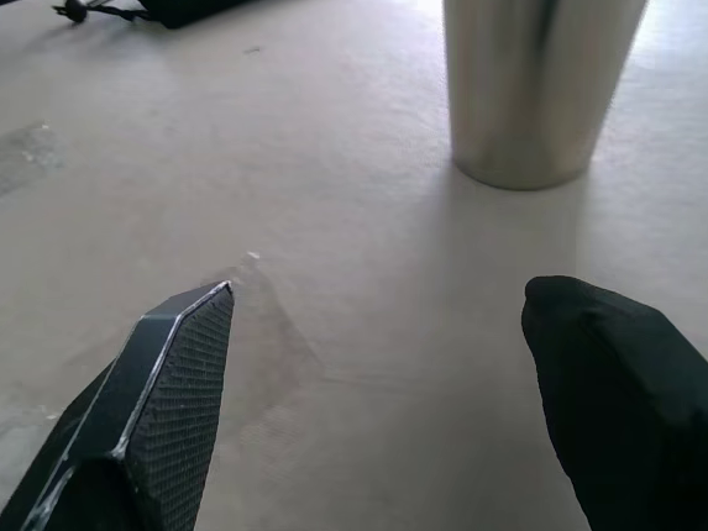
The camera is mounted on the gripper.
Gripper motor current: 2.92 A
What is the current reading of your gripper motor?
It reads 2.92 A.
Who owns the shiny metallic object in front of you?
Can't tell from the photo.
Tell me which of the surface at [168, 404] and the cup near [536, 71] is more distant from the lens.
the cup near [536, 71]
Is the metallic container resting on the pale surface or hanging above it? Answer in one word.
On
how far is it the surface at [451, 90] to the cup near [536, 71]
around 0.031m
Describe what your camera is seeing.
Two black gripper fingers reach over a pale, smooth surface with a silvery metal cup standing ahead and part of a dark object at the top left.
